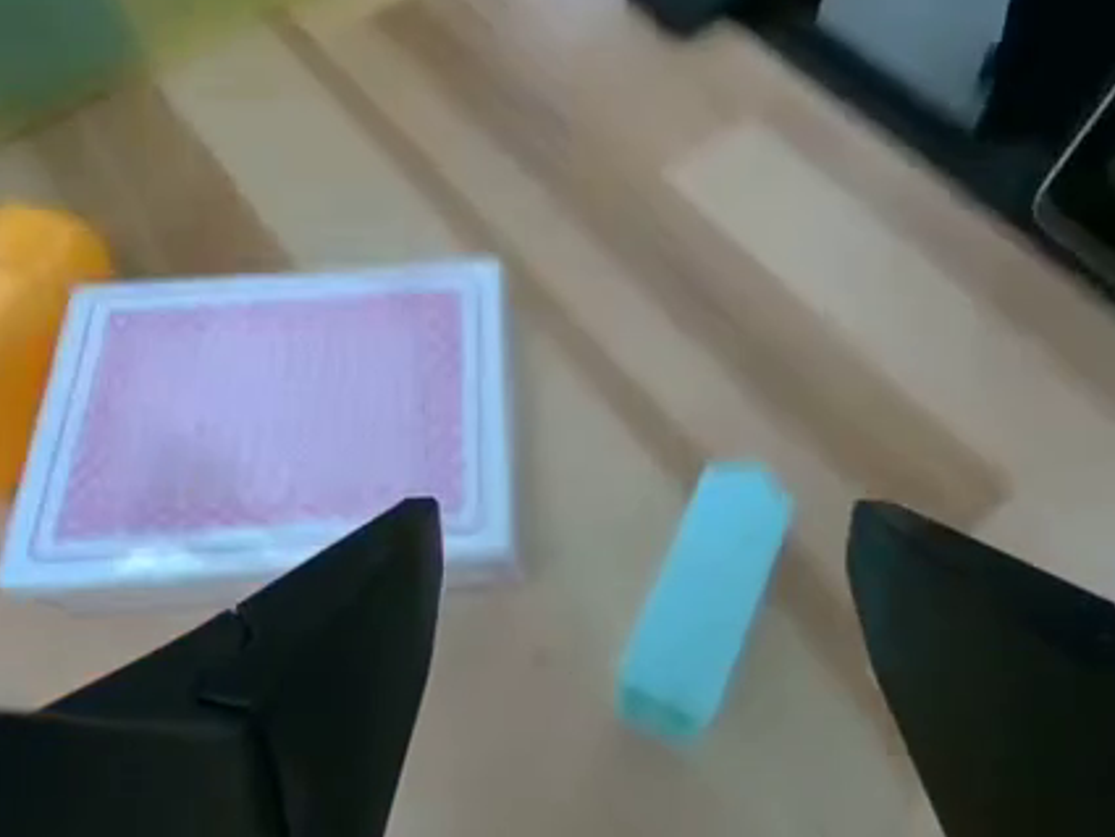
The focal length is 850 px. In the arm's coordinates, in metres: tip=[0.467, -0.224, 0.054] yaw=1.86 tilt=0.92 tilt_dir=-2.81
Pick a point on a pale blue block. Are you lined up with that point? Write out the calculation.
Pale blue block: at (696, 620)
Going straight down, the gripper lands at: (653, 613)
Offset right in the picture ≈ 0.007 m
Offset up in the picture ≈ -0.001 m
Picture right, in the arm's axes = (cos(yaw), sin(yaw)) = (cos(1.86), sin(1.86)) = (-0.285, 0.958)
Picture up, in the arm's axes = (-sin(yaw), cos(yaw)) = (-0.958, -0.285)
Move = offset right × picture right + offset up × picture up = 0.007 × (-0.285, 0.958) + (-0.001) × (-0.958, -0.285) = (-0.001, 0.007) m
Goal = tip + move = (0.467, -0.224) + (-0.001, 0.007) = (0.466, -0.217) m
Length of the move = √((-0.001)² + 0.007²) = 0.007 m
Lined up (within 0.02 m)? 0.007 < 0.02, so yes
